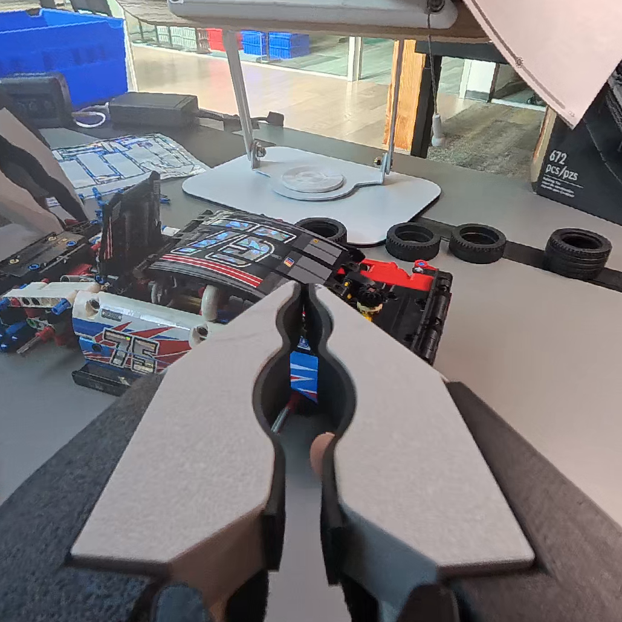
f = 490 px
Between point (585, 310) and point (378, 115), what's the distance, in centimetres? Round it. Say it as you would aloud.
three hundred seventeen centimetres
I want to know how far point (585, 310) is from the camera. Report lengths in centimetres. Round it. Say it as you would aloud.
thirty-three centimetres
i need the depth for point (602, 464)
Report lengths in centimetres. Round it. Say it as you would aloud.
twenty-three centimetres
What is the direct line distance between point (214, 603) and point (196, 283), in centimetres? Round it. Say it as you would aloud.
nineteen centimetres
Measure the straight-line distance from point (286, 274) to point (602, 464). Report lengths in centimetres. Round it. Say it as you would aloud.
eighteen centimetres
